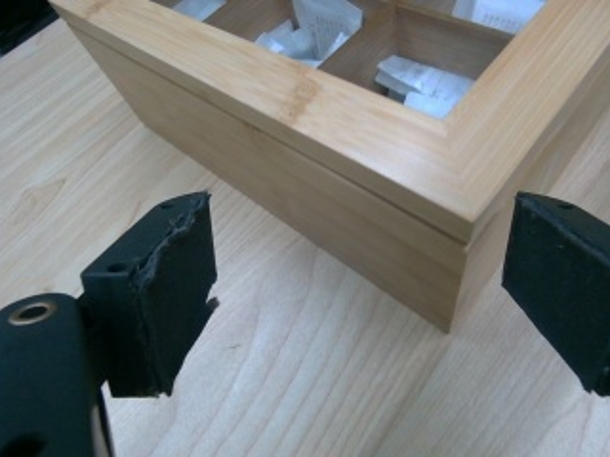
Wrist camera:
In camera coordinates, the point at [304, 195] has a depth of 159mm.
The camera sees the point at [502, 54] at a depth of 119mm.
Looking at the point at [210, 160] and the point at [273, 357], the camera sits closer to the point at [273, 357].
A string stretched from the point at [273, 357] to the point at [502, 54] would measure 143mm.
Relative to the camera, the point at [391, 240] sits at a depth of 134mm.
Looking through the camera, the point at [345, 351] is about 173mm away.
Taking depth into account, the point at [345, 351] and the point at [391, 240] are 63mm apart.
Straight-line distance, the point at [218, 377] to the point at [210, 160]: 111mm.
